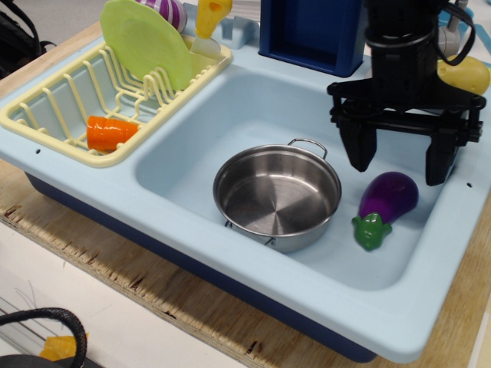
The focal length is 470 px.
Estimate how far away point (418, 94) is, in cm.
29.3
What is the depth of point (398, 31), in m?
0.267
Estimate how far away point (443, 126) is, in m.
0.295
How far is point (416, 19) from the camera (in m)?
0.261
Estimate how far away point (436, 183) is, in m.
0.326
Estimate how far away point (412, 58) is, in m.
0.275
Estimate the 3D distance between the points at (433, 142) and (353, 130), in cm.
5.5
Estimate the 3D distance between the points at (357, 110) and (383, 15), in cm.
7.8
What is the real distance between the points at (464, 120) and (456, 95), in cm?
1.9
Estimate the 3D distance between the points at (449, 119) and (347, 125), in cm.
6.8
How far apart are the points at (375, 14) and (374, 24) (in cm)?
0.7
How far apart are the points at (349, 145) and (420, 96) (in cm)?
6.4
